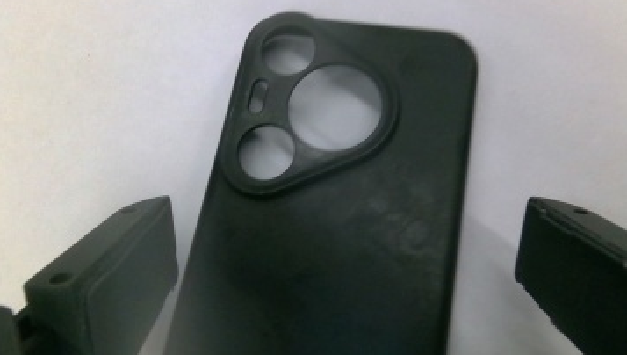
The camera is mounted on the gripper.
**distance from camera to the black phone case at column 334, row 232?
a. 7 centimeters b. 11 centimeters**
b

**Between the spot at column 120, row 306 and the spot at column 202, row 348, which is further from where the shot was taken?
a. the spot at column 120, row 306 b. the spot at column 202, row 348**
b

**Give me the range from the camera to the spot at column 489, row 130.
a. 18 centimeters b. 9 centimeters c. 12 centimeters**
c

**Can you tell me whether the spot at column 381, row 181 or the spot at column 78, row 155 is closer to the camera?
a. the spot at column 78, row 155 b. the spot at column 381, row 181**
b

